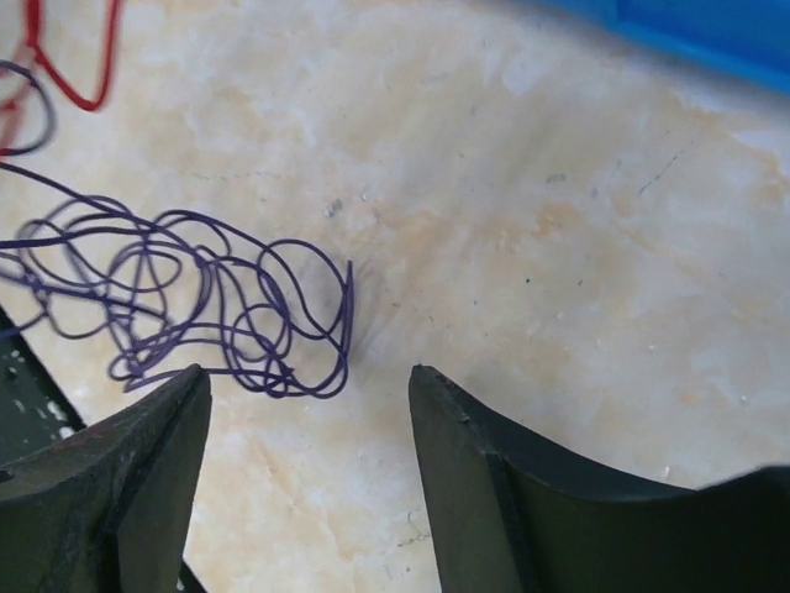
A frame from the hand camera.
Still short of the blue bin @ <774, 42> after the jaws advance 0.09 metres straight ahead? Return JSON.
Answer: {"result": false}
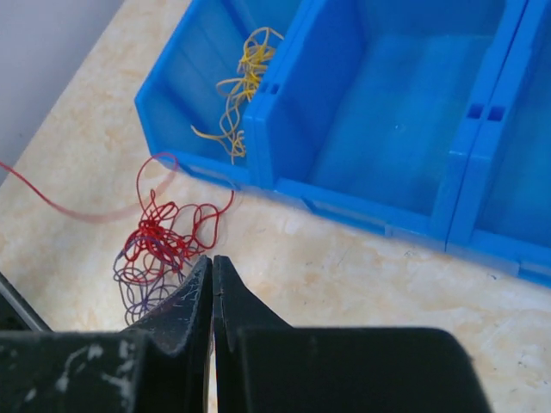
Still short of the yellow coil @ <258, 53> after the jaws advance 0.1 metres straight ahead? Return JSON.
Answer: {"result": true}
